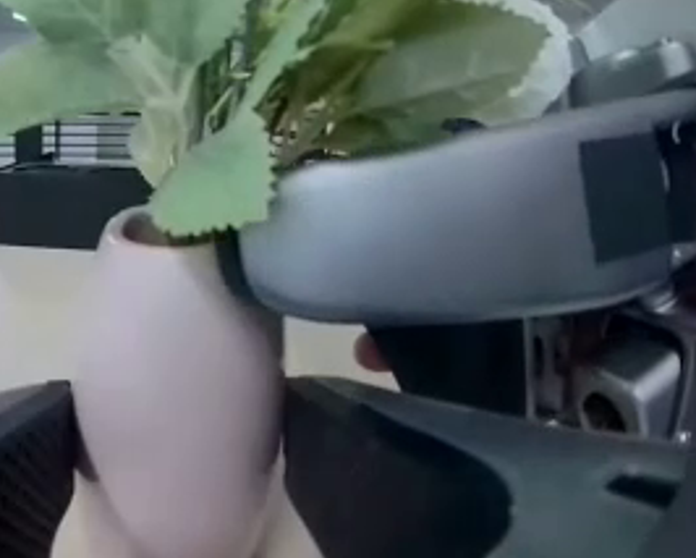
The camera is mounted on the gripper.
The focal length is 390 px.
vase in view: yes
